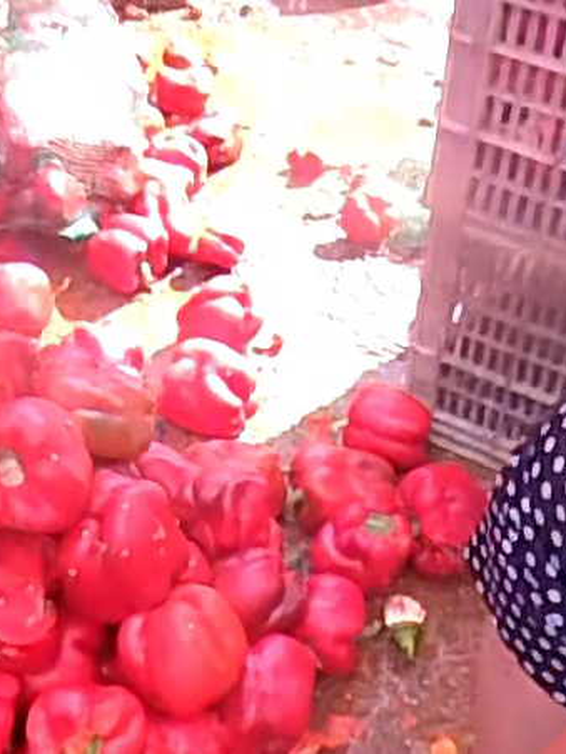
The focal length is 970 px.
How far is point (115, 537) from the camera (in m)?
0.67
